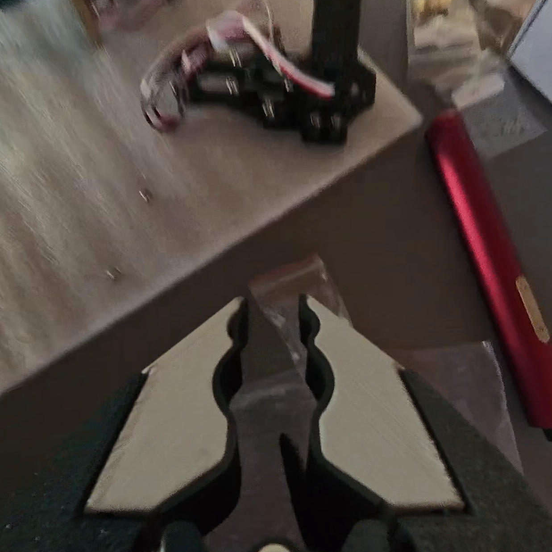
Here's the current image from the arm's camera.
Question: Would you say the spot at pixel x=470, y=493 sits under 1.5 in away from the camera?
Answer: No.

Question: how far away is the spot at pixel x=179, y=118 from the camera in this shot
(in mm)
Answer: 217 mm.

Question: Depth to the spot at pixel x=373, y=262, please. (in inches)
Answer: 7.6 in.

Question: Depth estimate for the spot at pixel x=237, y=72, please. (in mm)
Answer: 219 mm.

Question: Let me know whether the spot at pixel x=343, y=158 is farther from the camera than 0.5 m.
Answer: No.

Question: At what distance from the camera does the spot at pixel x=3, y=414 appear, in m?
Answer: 0.167 m.

